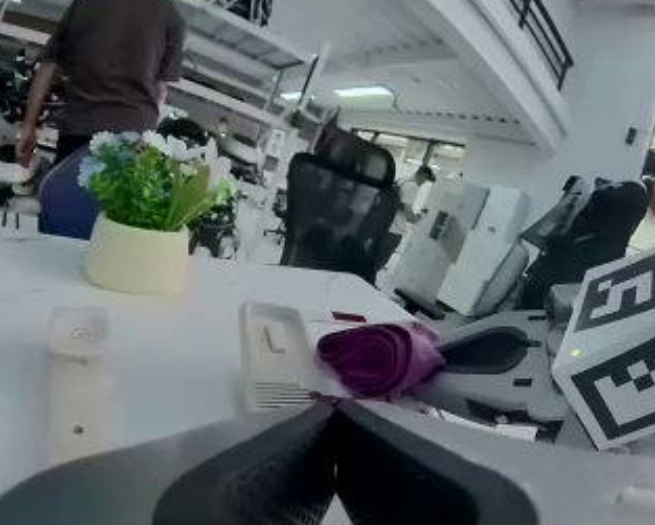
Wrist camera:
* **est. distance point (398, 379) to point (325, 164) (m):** 1.05
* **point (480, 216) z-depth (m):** 3.67
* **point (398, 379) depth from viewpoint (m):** 0.21
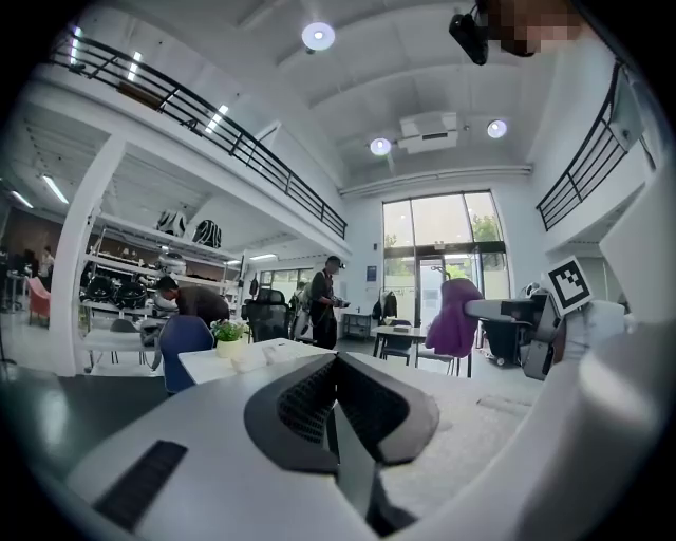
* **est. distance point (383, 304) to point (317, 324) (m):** 2.43
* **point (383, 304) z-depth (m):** 4.01
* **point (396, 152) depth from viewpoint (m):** 3.91
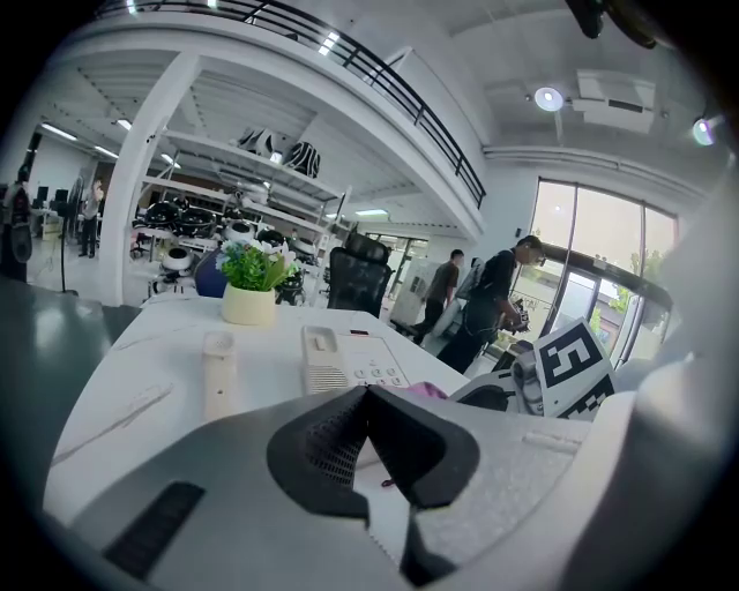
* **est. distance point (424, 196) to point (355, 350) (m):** 3.45
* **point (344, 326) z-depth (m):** 0.52
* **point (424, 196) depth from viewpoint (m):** 2.89
